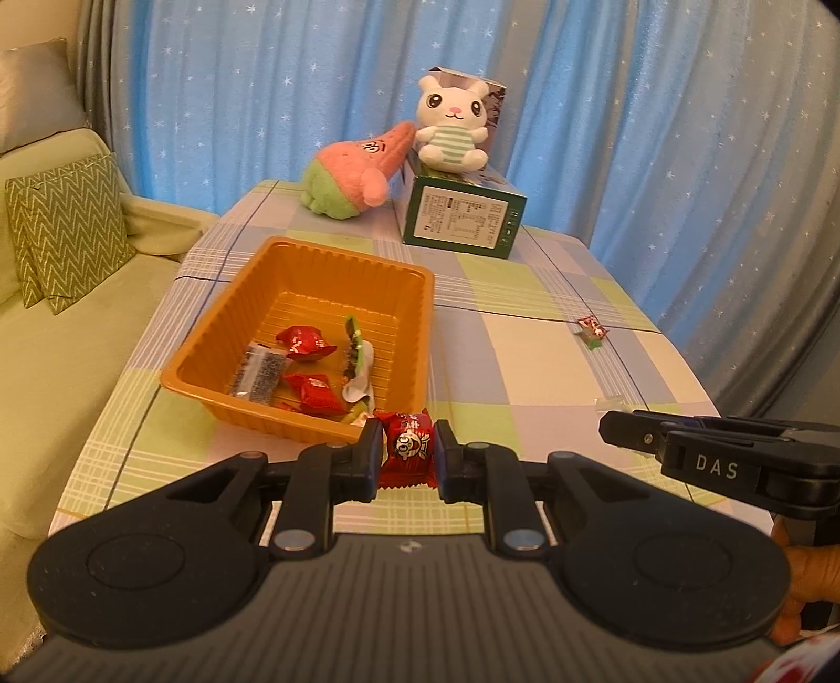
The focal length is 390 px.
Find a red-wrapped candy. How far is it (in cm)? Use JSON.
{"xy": [408, 447], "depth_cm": 13.7}
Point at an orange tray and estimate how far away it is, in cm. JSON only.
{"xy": [210, 335], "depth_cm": 32.4}
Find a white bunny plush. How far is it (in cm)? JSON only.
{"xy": [454, 123], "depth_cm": 58.8}
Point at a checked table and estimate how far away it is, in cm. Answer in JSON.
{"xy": [525, 367], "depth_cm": 47.5}
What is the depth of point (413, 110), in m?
0.864
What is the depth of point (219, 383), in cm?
33.8
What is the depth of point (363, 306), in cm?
49.5
